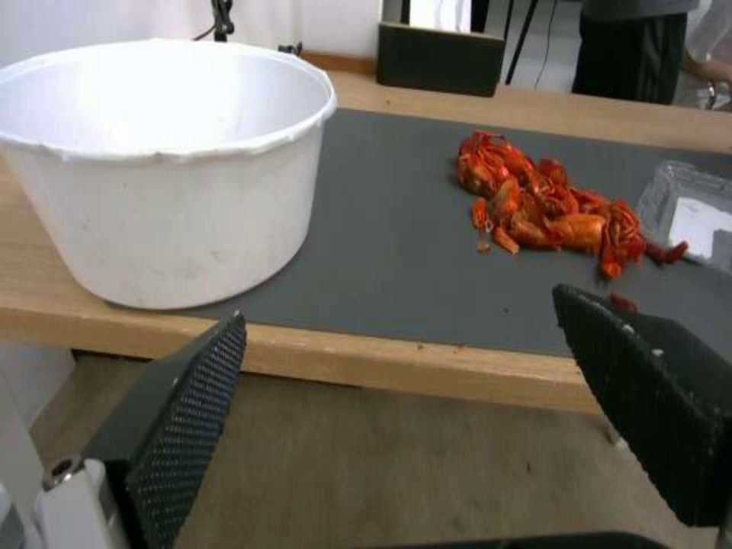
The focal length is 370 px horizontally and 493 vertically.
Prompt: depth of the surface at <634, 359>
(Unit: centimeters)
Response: ~8.4 centimeters

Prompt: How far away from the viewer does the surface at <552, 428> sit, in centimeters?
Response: ~114.6 centimeters

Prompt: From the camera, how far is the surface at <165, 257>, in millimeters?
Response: ~218 millimeters

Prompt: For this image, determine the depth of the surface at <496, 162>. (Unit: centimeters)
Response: ~40.4 centimeters

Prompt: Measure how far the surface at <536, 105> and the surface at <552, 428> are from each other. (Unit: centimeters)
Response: ~79.5 centimeters

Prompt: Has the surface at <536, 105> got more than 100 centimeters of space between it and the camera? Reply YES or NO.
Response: NO

